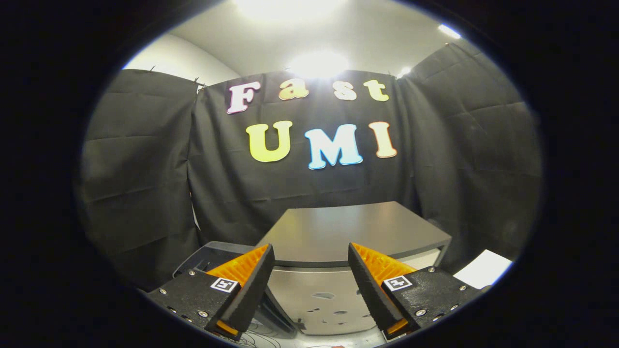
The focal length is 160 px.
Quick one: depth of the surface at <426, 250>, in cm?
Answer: ~19.1cm.
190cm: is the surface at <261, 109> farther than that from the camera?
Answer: Nope.
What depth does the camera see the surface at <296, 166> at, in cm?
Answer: ~100.8cm.
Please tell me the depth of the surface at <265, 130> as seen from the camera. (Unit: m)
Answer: ~1.011m.
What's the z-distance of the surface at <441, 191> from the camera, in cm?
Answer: ~74.6cm.
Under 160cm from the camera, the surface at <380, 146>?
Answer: Yep.
